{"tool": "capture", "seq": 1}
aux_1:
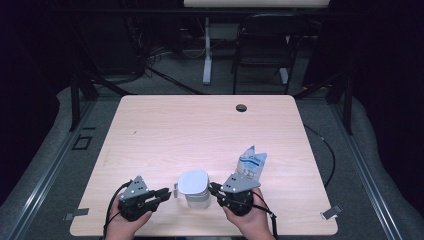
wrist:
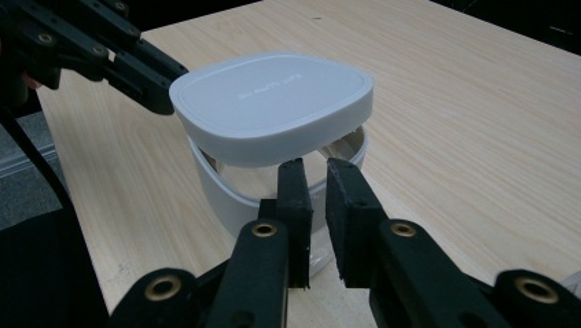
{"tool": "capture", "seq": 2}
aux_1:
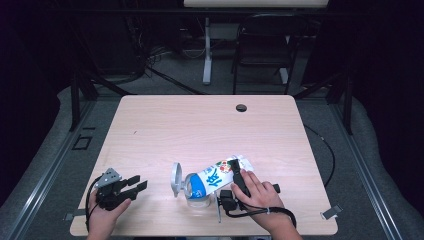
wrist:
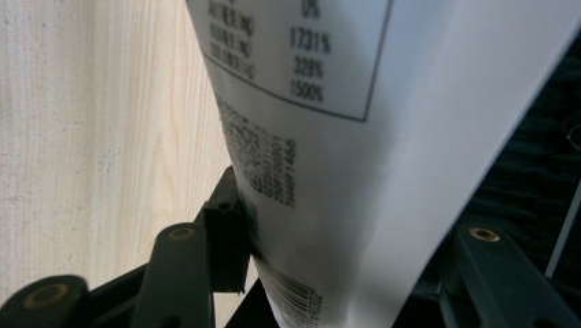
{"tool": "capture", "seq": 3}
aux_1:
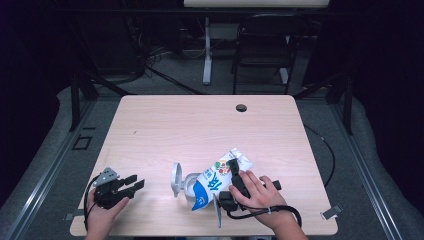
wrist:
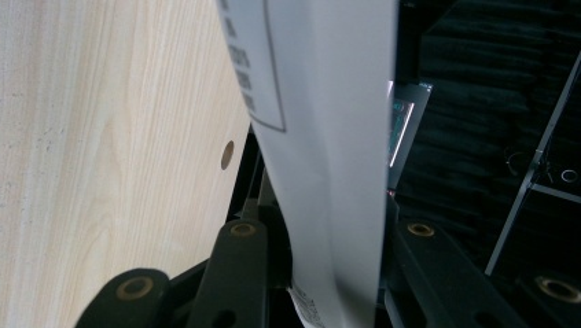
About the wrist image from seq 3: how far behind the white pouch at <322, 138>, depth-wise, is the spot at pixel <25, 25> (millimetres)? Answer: by 79 millimeters
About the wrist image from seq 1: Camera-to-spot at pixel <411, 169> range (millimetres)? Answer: Roughly 260 millimeters.
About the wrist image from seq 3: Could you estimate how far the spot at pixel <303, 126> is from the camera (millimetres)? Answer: 61 millimeters or so.
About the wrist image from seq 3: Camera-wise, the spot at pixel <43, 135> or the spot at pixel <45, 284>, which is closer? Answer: I'd say the spot at pixel <43, 135>.
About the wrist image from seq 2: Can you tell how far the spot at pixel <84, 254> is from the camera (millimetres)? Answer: 170 millimeters, roughly.
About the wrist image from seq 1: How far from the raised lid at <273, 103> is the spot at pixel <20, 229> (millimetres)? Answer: I get 352 millimeters.
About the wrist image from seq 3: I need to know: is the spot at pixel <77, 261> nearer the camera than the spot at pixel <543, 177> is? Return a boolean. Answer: true
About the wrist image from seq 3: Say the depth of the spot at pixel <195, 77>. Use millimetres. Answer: Roughly 306 millimeters from the viewpoint.
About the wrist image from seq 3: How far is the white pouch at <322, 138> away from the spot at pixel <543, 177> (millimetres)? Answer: About 2620 millimeters, straight-line.
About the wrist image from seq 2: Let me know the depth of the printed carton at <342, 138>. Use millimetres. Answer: Roughly 51 millimeters from the viewpoint.
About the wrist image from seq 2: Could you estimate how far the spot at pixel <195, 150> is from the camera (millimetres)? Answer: 261 millimeters or so.
